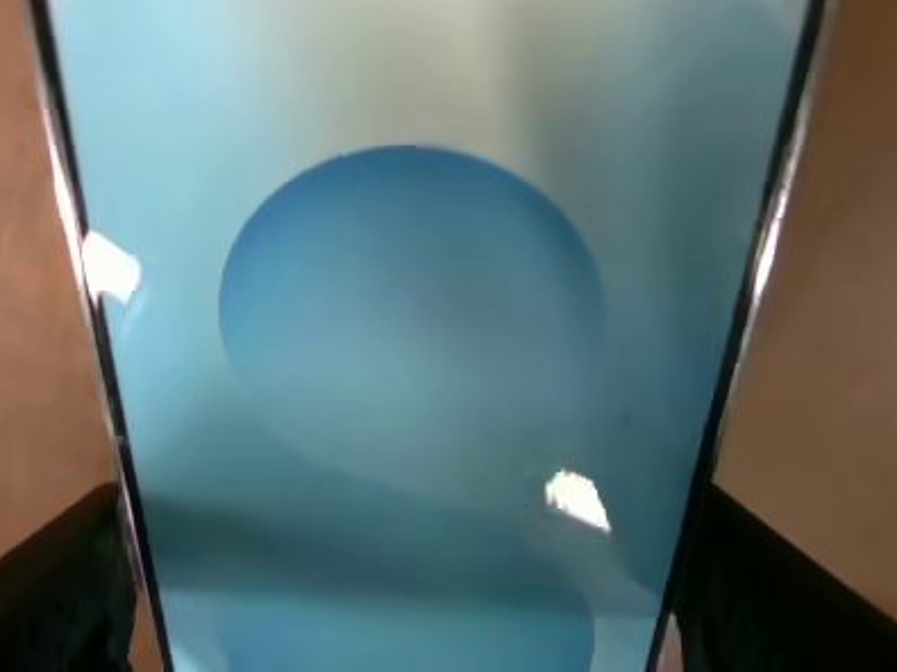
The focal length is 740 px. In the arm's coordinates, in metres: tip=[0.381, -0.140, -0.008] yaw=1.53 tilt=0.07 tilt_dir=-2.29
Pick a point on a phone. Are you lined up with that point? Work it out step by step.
Phone: at (416, 264)
Spot straight below the gripper: (409, 525)
Gap right in the picture ≈ 0.000 m
Gap up in the picture ≈ 0.041 m
Picture right, in the arm's axes = (cos(yaw), sin(yaw)) = (cos(1.53), sin(1.53)) = (0.041, 0.999)
Picture up, in the arm's axes = (-sin(yaw), cos(yaw)) = (-0.999, 0.041)
Move = gap right · picture right + gap up · picture up = 0.000 · (0.041, 0.999) + 0.041 · (-0.999, 0.041) = (-0.041, 0.002) m
Target = tip + move = (0.381, -0.140) + (-0.041, 0.002) = (0.340, -0.138) m
Length of the move = √((-0.041)² + 0.002²) = 0.041 m
Lined up (within 0.02 m)? 0.041 ≥ 0.02, so no
